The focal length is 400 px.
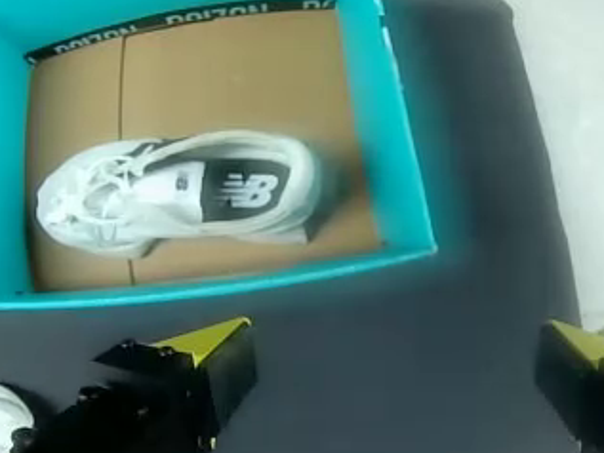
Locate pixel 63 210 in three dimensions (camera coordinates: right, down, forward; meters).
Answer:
(-0.203, -0.007, 0.297)

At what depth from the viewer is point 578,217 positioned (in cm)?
115.5

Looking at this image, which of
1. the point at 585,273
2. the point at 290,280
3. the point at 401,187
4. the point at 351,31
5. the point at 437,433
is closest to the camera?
the point at 290,280

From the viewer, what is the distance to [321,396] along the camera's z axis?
384mm

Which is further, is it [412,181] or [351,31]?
[351,31]

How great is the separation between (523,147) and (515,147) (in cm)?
1.0

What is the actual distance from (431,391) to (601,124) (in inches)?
54.26

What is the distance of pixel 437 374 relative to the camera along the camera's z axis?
0.383 metres

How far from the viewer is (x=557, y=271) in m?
0.385

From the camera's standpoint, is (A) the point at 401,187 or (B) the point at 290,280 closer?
(B) the point at 290,280

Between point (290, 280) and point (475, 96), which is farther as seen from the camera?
point (475, 96)

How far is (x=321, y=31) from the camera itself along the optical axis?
0.398 meters

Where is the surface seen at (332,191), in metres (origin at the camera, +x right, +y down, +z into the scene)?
(0.029, -0.034, 0.388)

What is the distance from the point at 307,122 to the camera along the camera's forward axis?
393 millimetres

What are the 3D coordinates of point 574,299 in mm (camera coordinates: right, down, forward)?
(308, 96, 385)

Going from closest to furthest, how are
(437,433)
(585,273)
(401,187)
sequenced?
(401,187) < (437,433) < (585,273)

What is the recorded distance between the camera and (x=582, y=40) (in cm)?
119.2

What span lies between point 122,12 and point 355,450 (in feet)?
1.686

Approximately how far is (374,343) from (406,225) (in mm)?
161

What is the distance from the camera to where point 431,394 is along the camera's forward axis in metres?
0.382

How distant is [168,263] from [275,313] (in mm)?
115

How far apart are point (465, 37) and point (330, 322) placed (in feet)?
1.162

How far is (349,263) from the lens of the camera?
25.2cm
